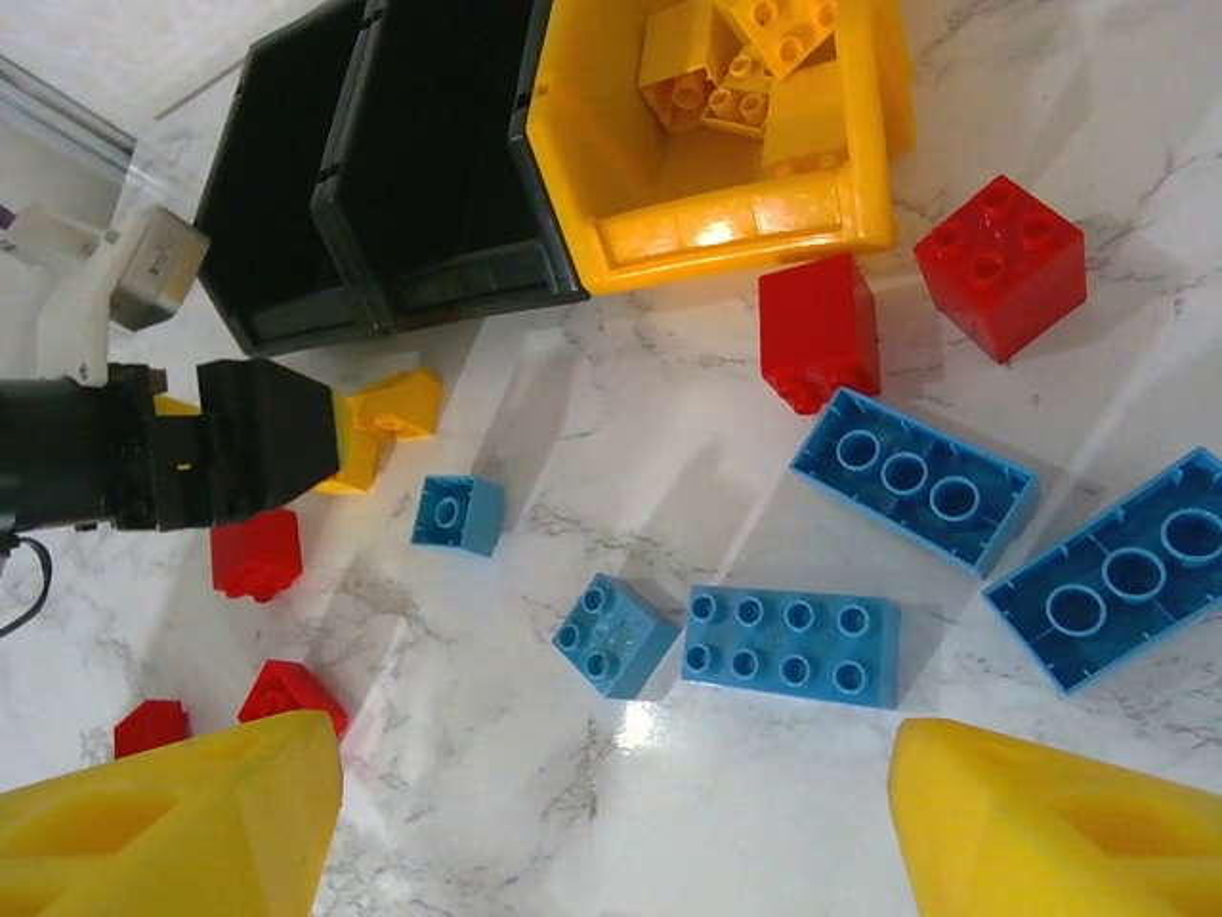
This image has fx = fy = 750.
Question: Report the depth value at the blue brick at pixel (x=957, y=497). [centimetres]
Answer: 21.7cm.

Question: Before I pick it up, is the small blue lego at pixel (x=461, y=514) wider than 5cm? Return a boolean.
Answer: False

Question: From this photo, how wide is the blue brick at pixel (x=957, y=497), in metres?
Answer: 0.031m.

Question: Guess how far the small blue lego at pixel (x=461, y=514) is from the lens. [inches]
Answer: 12.5in.

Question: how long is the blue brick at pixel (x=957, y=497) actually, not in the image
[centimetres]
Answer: 6.5cm.

